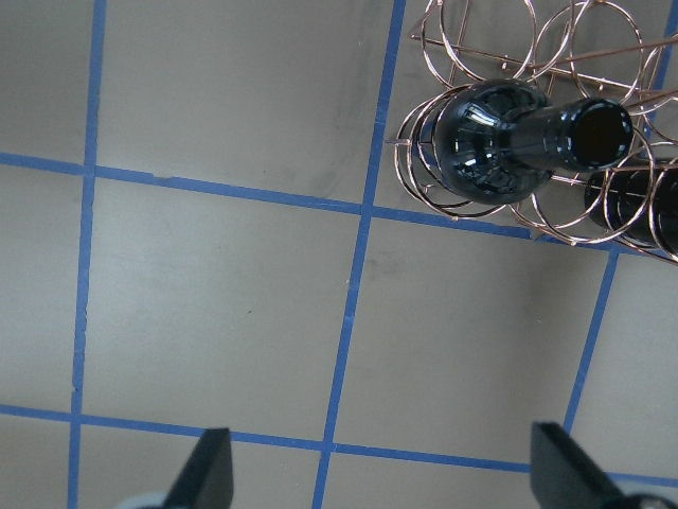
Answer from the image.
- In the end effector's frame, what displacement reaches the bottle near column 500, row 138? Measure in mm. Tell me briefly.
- It's 71 mm right, 107 mm up and 110 mm forward.
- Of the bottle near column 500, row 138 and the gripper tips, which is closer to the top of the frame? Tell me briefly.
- The bottle near column 500, row 138 is nearer the top of the frame than the gripper tips.
